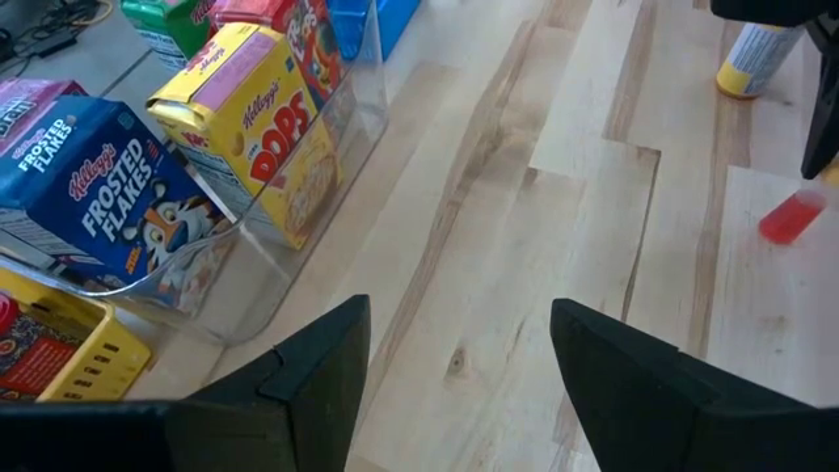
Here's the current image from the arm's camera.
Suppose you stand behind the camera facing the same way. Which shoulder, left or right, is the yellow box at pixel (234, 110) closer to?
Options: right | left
left
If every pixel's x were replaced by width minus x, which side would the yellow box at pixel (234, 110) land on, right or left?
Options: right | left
right
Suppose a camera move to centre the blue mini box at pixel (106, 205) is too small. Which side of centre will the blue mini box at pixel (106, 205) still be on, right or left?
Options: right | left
left
